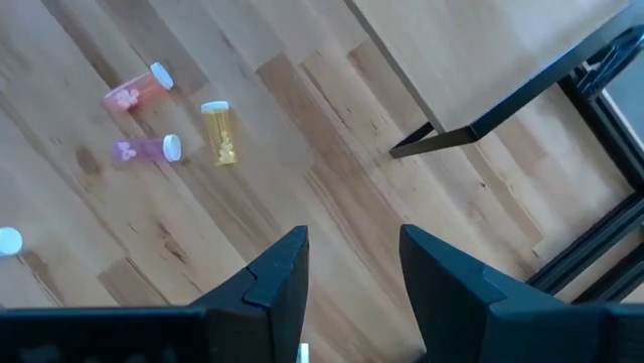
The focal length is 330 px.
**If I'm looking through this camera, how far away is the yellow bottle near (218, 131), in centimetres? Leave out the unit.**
34.9

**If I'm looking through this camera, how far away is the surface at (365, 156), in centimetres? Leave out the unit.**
36.5

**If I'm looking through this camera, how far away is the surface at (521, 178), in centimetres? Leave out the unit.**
38.4

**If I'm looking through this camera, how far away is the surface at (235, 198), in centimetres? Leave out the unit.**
35.1

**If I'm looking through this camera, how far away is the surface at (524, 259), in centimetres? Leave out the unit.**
38.5

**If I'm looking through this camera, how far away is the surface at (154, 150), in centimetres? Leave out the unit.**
34.3

